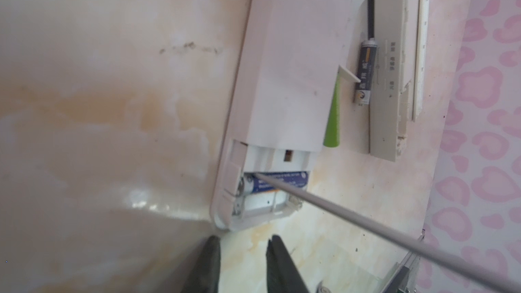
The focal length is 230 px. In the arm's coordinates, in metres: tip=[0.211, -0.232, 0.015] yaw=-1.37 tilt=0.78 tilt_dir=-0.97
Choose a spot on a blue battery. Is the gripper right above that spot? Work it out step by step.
Blue battery: pixel (264, 186)
Where the gripper would land: (225, 238)
Offset right in the picture ≈ 0.011 m
Offset up in the picture ≈ 0.023 m
Picture right, in the arm's axes = (cos(yaw), sin(yaw)) = (cos(-1.37), sin(-1.37)) = (0.199, -0.980)
Picture up, in the arm's axes = (-sin(yaw), cos(yaw)) = (0.980, 0.199)
Move = offset right × picture right + offset up × picture up = 0.011 × (0.199, -0.980) + 0.023 × (0.980, 0.199) = (0.025, -0.006) m
New position = tip + move = (0.211, -0.232) + (0.025, -0.006) = (0.236, -0.238) m
Distance to move = √(0.025² + (-0.006)²) = 0.026 m
Lined up (within 0.02 m)? 0.026 ≥ 0.02, so no
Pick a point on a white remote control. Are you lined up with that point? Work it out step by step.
White remote control: pixel (296, 37)
Where the gripper would land: (225, 238)
Offset right in the picture ≈ 0.022 m
Offset up in the picture ≈ 0.079 m
Picture right, in the arm's axes = (cos(yaw), sin(yaw)) = (cos(-1.37), sin(-1.37)) = (0.199, -0.980)
Picture up, in the arm's axes = (-sin(yaw), cos(yaw)) = (0.980, 0.199)
Move = offset right × picture right + offset up × picture up = 0.022 × (0.199, -0.980) + 0.079 × (0.980, 0.199) = (0.082, -0.006) m
New position = tip + move = (0.211, -0.232) + (0.082, -0.006) = (0.293, -0.238) m
Distance to move = √(0.082² + (-0.006)²) = 0.082 m
Lined up (within 0.02 m)? 0.082 ≥ 0.02, so no
